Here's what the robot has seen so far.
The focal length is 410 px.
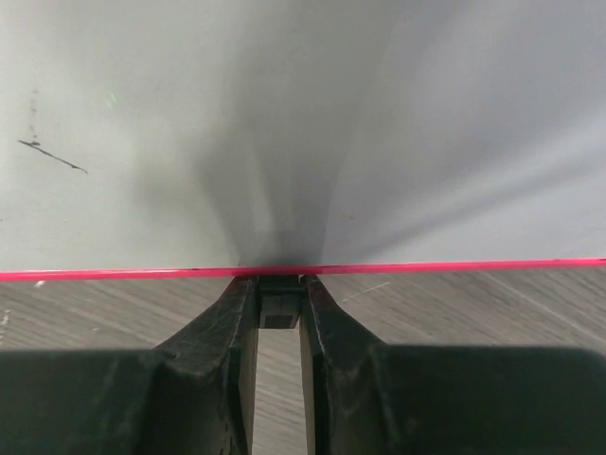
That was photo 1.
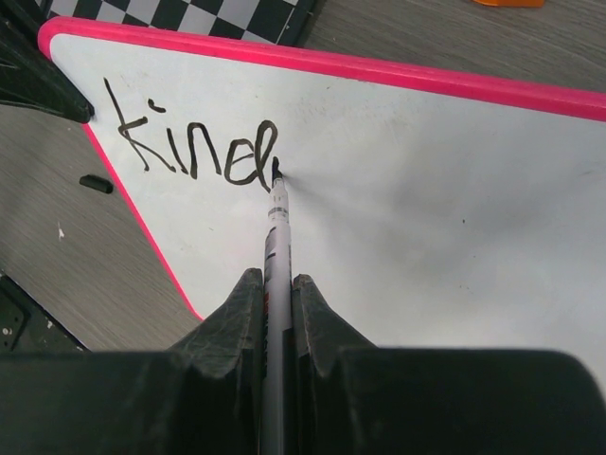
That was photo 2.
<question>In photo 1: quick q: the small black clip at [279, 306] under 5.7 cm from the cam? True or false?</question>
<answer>False.</answer>
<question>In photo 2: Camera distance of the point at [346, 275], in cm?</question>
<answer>Close to 23.0 cm.</answer>
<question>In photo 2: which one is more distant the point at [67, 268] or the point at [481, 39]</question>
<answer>It would be the point at [67, 268].</answer>
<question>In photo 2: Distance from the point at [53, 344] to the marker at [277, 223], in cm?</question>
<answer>Just about 48.6 cm.</answer>
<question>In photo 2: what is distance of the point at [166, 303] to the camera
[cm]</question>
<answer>Somewhere near 44.8 cm.</answer>
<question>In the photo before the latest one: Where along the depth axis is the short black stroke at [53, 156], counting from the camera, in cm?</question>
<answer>Somewhere near 13.0 cm.</answer>
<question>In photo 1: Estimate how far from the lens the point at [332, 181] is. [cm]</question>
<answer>Looks like 14.4 cm.</answer>
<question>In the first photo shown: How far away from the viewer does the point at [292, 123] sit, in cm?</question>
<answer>About 13.6 cm from the camera.</answer>
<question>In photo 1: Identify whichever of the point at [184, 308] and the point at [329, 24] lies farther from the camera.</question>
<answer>The point at [184, 308] is further.</answer>
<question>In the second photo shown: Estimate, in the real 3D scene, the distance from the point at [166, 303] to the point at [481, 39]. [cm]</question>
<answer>They're about 39.7 cm apart.</answer>
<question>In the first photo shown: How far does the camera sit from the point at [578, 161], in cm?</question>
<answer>Approximately 15.2 cm.</answer>
